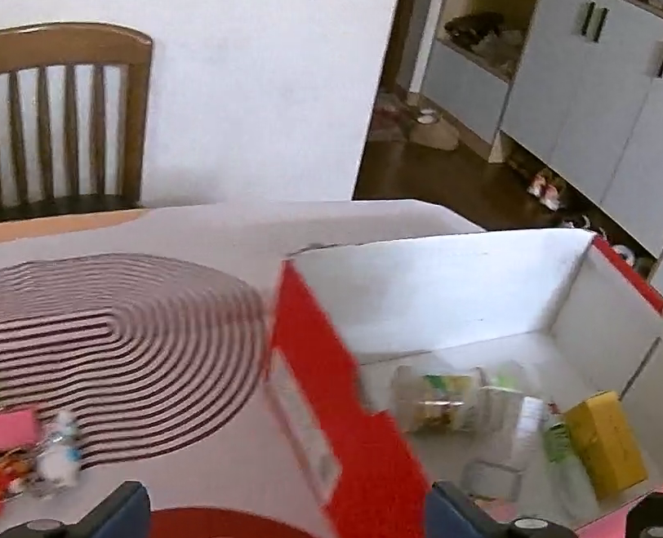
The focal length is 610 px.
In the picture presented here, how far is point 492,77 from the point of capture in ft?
8.751

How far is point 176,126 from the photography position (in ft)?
3.990

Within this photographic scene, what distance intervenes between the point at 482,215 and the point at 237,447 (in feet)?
7.057

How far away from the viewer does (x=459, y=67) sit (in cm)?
286.0

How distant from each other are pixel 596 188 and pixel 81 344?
87.87 inches

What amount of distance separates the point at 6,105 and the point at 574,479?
1.090 meters

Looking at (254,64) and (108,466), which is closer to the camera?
(108,466)

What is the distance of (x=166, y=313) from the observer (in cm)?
44.0

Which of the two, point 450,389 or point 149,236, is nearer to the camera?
point 450,389

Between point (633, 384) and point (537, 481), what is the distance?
12.9 centimetres

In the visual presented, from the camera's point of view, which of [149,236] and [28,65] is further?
[28,65]

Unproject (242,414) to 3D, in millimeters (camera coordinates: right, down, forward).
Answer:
(-59, 96, 395)

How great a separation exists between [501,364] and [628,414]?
0.387 ft

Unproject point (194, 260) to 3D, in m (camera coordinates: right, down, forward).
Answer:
(-0.117, -0.008, 0.517)

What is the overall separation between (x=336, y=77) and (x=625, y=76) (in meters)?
1.318

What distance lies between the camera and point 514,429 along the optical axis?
35.4cm

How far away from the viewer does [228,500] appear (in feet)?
1.114

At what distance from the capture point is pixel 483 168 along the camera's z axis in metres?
2.764

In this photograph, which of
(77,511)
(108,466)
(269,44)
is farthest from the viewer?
(269,44)

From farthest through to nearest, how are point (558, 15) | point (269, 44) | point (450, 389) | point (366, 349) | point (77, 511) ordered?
point (558, 15)
point (269, 44)
point (366, 349)
point (450, 389)
point (77, 511)

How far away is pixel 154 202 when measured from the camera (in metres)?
1.297

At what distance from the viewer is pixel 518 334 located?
521mm

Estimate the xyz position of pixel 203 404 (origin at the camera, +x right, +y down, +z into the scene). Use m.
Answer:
(-0.085, 0.090, 0.394)
